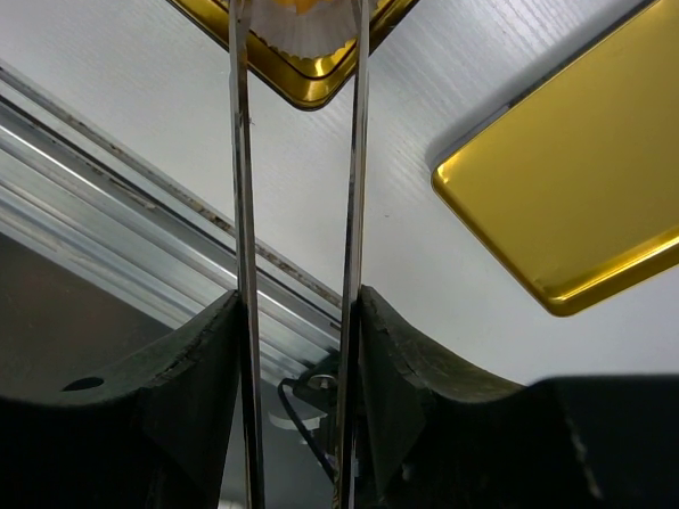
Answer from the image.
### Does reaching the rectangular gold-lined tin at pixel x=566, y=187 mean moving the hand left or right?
The answer is right.

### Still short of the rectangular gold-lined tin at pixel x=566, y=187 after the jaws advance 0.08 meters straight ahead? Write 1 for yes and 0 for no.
1

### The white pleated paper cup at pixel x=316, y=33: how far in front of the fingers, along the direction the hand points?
The white pleated paper cup at pixel x=316, y=33 is 135 millimeters ahead.

